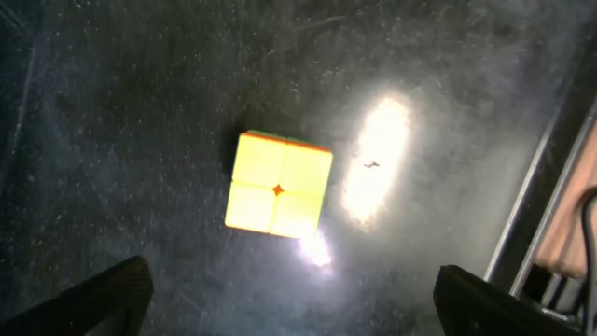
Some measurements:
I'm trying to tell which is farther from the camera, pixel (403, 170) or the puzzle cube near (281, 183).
Pixel (403, 170).
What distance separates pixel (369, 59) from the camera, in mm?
212 millimetres.
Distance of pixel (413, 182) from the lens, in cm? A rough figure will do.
23 centimetres.
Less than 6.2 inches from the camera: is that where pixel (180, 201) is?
No.
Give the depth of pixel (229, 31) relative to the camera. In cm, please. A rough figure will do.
20 centimetres.
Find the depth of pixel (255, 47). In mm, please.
207 millimetres.
